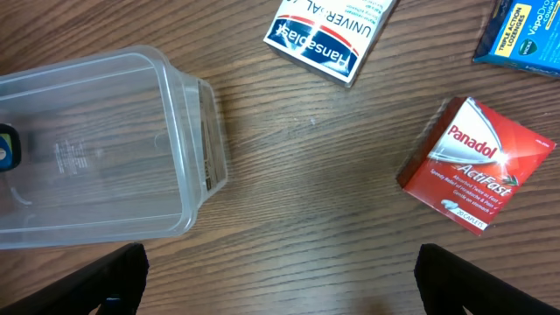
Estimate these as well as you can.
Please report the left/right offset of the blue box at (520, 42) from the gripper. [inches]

6.8 inches to the right

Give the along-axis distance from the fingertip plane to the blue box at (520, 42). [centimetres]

roughly 14.6 centimetres

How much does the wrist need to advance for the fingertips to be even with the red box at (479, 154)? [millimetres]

roughly 125 millimetres

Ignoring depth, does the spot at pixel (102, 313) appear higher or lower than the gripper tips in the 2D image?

lower

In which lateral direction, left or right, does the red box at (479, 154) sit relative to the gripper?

right

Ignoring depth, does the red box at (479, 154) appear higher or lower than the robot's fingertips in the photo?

higher

